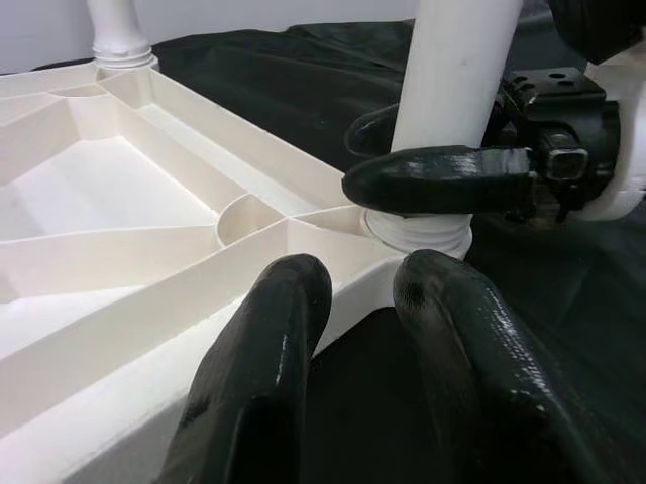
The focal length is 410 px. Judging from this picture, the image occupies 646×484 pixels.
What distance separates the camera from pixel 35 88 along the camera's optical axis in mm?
318

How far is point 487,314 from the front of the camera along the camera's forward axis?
65 millimetres

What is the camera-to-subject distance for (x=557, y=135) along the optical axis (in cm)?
15.8

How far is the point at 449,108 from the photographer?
163mm

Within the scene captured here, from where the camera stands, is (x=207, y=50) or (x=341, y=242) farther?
(x=207, y=50)

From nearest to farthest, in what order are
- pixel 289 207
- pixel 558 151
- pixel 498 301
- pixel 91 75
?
pixel 498 301
pixel 558 151
pixel 289 207
pixel 91 75

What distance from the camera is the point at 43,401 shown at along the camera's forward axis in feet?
0.46

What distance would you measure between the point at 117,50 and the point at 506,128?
0.34 metres

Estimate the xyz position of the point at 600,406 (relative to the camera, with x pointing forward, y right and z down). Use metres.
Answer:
(0.168, 0.113, 0.068)

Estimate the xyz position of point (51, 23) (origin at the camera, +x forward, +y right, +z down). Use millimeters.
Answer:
(420, -283, -227)

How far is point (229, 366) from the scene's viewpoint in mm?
60

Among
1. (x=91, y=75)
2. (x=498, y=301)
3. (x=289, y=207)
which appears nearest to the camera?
(x=498, y=301)

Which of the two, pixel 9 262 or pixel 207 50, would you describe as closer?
pixel 9 262

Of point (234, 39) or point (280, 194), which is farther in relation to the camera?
point (234, 39)

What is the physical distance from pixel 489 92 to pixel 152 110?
0.31 metres

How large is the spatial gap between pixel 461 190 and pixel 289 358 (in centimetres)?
12.5

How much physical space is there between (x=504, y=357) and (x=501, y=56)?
0.445ft

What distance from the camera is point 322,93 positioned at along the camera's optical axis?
414 mm

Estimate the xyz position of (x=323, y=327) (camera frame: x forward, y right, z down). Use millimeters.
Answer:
(95, -1, 19)

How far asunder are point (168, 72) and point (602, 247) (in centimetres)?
42.9

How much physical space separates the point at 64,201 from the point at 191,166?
0.08 metres

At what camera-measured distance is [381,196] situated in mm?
172

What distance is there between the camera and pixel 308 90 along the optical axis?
0.42m
